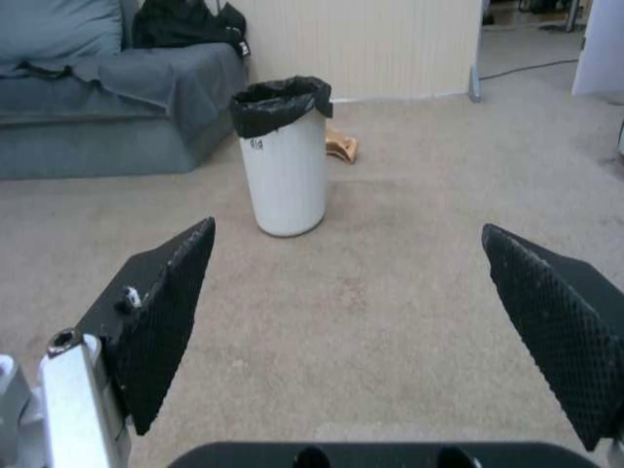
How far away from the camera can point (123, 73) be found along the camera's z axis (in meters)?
1.065

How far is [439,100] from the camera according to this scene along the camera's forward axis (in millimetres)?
1575

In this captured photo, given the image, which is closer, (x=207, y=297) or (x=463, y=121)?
(x=207, y=297)

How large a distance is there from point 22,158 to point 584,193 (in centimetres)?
191.3

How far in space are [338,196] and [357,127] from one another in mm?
536

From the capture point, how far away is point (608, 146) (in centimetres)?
102.8

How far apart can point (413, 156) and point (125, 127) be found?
1029mm

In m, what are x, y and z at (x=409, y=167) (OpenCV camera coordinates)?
(0.316, -0.172, 1.043)

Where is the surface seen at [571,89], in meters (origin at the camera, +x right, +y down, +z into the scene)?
(1.249, -0.538, 1.533)

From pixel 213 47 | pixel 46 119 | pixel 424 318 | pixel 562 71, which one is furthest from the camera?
pixel 562 71

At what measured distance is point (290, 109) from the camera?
0.667 m

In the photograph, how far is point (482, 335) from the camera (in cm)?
53.4

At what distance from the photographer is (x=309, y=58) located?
1683 millimetres

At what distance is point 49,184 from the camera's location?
1215 millimetres

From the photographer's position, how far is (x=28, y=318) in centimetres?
66.3

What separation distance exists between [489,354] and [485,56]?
7.525ft

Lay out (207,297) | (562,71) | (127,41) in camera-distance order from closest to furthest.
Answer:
(207,297)
(127,41)
(562,71)

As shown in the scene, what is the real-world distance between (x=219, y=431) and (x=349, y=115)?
1.289 metres

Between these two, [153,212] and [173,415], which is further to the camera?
[153,212]

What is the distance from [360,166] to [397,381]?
0.682 meters

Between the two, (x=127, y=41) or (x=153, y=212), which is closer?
(x=153, y=212)

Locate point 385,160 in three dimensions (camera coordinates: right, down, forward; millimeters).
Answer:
(247, -199, 1095)

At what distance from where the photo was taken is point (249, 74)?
175.3 centimetres
